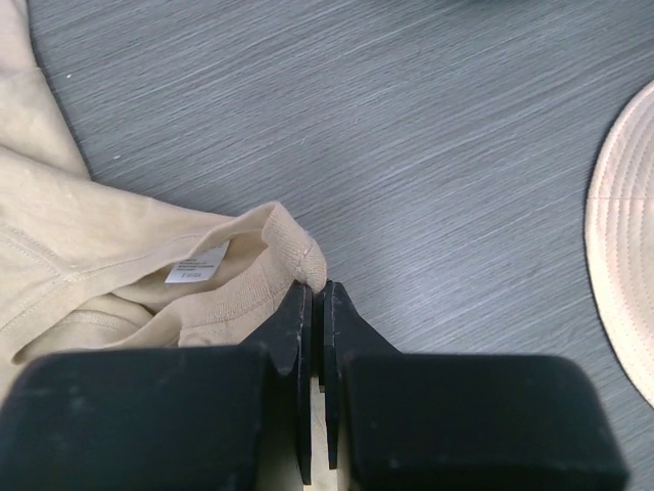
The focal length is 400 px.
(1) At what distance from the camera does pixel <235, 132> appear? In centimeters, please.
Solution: About 26.9 centimetres from the camera.
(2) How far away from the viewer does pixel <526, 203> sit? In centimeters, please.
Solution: Somewhere near 27.5 centimetres.
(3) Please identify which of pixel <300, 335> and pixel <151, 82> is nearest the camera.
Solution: Looks like pixel <300, 335>.
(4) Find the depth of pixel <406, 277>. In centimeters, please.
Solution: I'd say 26.9 centimetres.
